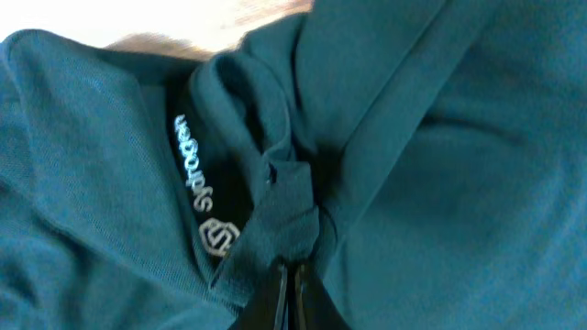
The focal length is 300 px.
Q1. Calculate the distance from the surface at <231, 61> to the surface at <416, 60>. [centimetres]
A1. Close to 10.6 cm.

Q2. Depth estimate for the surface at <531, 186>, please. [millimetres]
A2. 214 mm or so.

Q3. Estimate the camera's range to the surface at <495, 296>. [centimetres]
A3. About 21.2 cm from the camera.

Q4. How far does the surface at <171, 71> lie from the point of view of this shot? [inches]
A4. Looks like 6.6 in.

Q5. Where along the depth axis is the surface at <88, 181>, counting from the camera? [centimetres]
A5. That's 15.2 cm.

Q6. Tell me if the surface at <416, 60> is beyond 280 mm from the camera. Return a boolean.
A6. false

